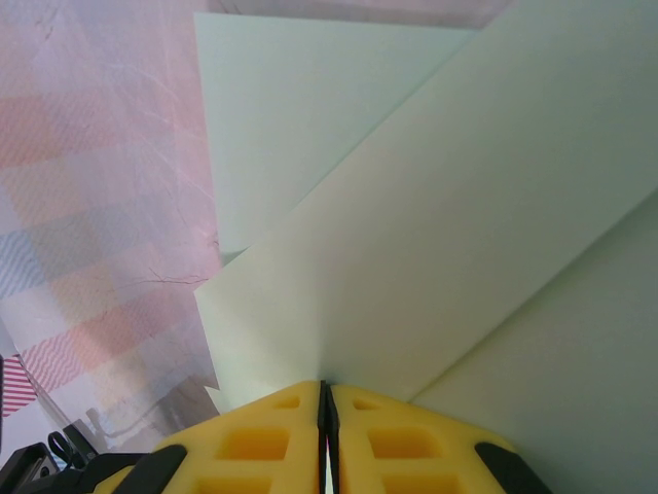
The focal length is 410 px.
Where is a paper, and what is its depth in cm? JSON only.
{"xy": [432, 206], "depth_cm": 5.7}
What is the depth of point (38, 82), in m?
0.137
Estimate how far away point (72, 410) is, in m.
0.324
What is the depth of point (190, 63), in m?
0.080
